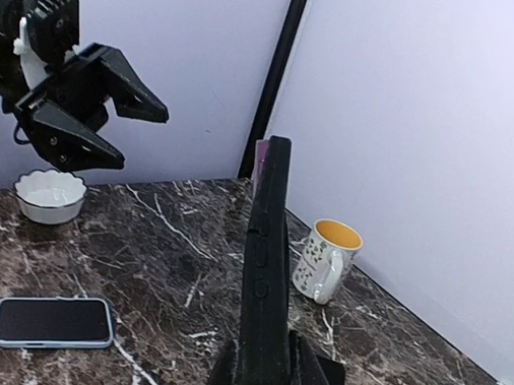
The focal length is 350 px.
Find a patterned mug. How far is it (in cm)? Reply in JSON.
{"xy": [327, 276], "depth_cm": 50.0}
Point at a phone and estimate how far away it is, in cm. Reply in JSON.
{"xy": [26, 322], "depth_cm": 32.8}
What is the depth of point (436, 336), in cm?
54.7
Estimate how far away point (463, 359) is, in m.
0.502
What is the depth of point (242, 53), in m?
0.830
